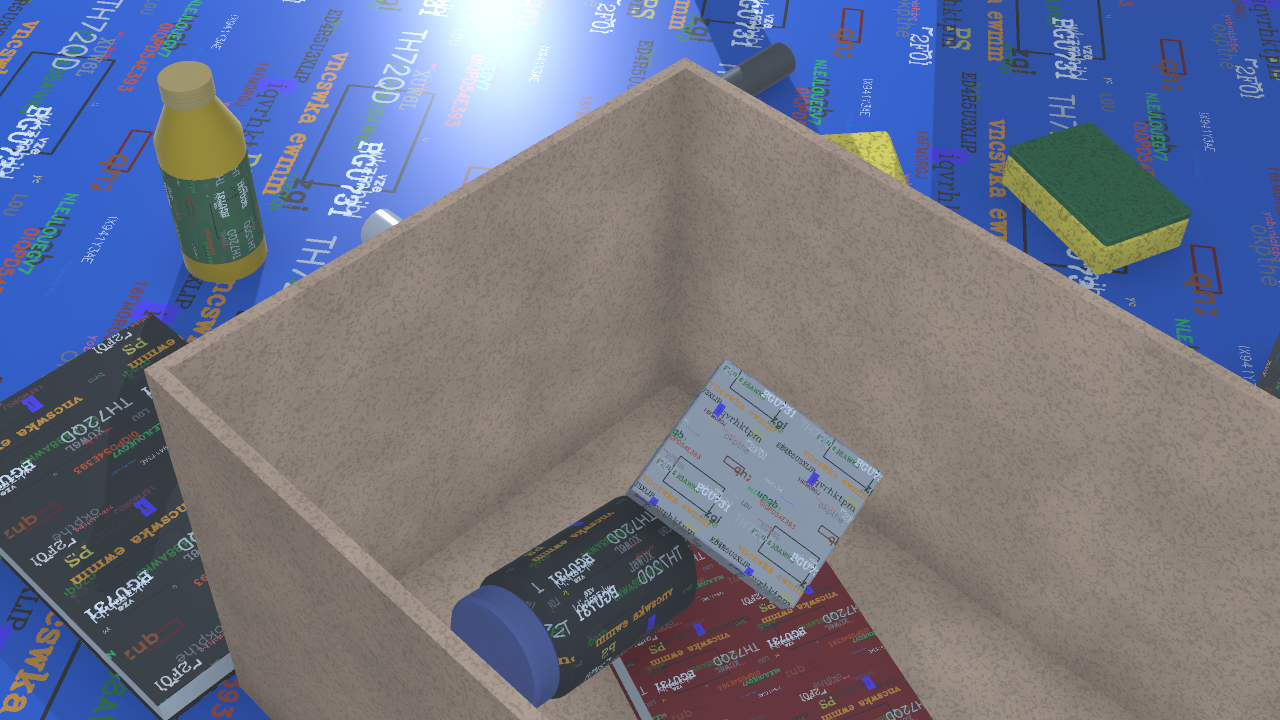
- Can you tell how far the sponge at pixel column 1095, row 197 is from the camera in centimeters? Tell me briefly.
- Looks like 97.6 centimeters.
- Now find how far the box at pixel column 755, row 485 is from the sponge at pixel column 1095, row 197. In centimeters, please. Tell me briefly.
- Just about 39.7 centimeters.
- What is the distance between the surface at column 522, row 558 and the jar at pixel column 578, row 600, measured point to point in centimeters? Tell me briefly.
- Just about 3.6 centimeters.
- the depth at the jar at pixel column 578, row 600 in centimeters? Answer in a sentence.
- The camera is 67.2 centimeters from the jar at pixel column 578, row 600.
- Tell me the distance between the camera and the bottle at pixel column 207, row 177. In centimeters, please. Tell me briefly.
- 89.6 centimeters or so.
